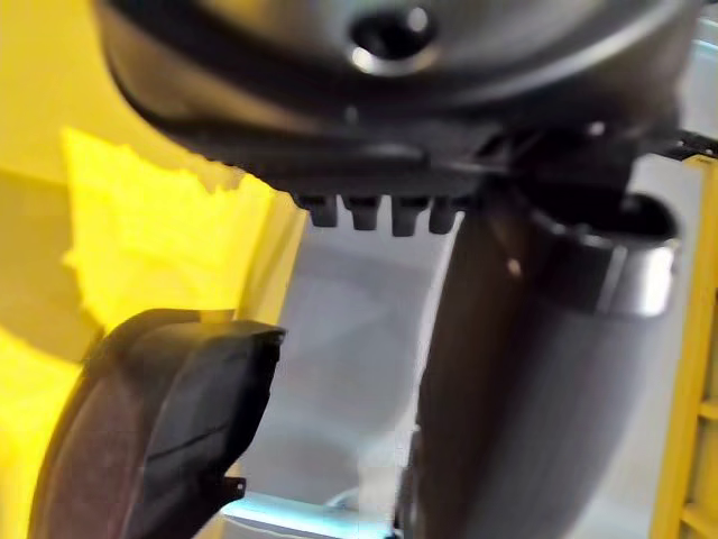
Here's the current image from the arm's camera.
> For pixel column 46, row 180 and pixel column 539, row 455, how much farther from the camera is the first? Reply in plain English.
About 1.9 in further away.
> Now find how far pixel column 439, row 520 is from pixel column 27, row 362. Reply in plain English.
About 5.3 in apart.
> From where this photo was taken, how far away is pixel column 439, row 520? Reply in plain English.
That's 2.7 in.
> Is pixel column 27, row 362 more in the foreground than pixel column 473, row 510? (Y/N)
N.
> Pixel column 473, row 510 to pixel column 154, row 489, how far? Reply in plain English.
Close to 3.5 in.
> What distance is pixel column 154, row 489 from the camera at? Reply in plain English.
Maybe 3.8 in.
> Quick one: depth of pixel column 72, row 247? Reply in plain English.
It's roughly 4.7 in from the lens.
